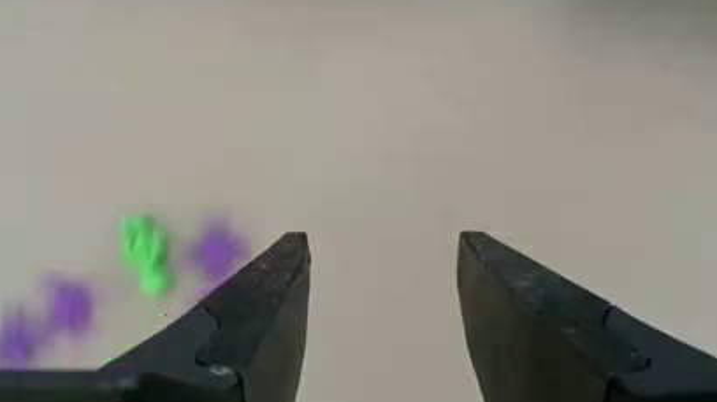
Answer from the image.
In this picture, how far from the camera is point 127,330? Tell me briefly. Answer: Close to 9.9 in.
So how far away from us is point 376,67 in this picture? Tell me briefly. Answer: 10.0 in, roughly.
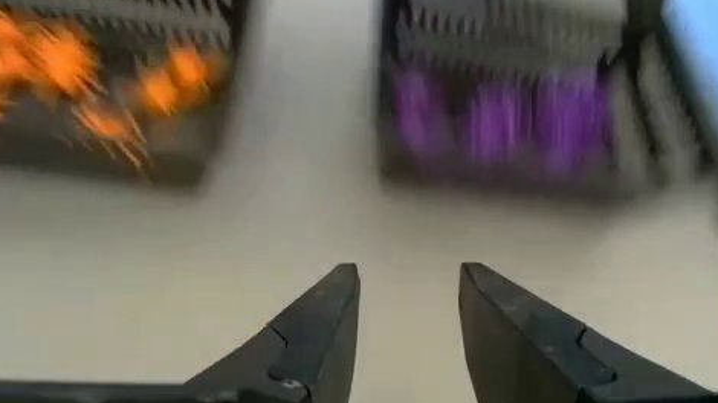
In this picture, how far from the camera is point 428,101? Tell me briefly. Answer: Close to 10.8 in.
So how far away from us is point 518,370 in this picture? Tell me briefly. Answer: 2.9 in, roughly.
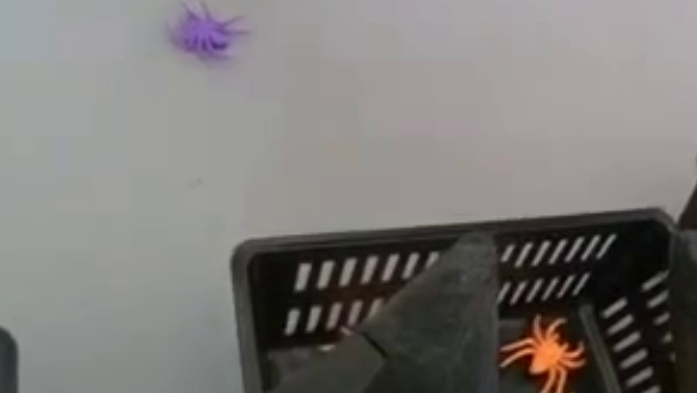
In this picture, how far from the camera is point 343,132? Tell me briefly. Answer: Close to 13.0 in.
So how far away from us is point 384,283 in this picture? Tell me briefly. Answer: 10.4 in, roughly.
